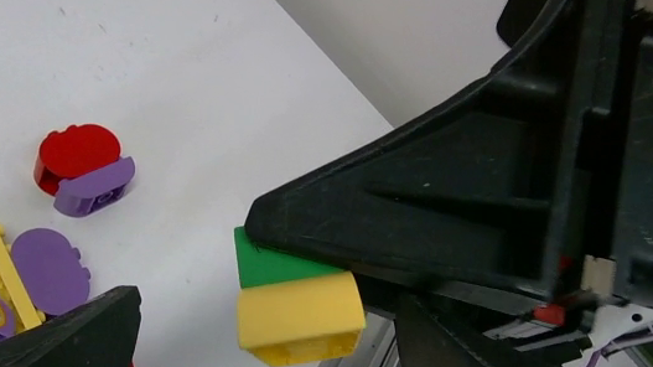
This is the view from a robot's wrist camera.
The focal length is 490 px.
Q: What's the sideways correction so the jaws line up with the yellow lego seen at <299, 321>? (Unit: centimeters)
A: right by 1.0 centimeters
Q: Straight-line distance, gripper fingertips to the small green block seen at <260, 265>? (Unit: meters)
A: 0.015 meters
